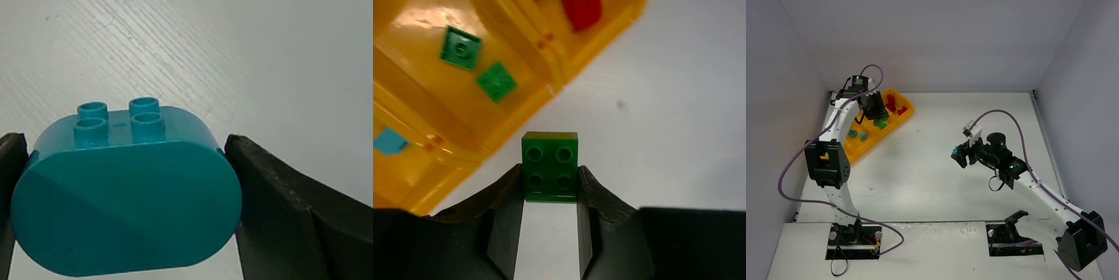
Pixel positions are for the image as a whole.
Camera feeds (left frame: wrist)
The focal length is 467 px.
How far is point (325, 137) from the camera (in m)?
0.311
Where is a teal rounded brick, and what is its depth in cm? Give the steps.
Location: (126, 206)
Edges: (12, 196), (237, 175)
Apparent size = sqrt((237 - 12)**2 + (196 - 175)**2) = 226 px
Actual size ~ 6.0 cm
Distance = focal length * actual size / apparent size = 467 * 6.0 / 226 = 12.4 cm
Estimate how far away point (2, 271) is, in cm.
12.2
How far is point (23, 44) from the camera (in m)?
0.344
